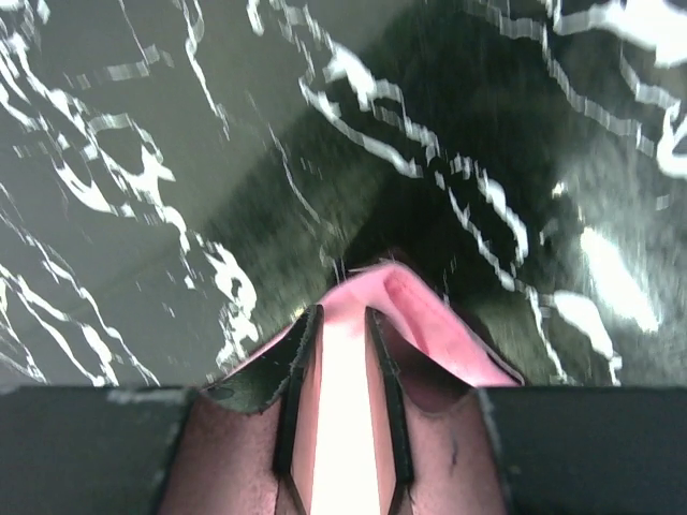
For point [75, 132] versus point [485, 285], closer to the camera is point [485, 285].
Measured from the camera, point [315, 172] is 0.137 metres away.
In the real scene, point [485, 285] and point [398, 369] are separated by 0.057 metres, point to point.
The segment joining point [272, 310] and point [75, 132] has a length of 0.105 metres.
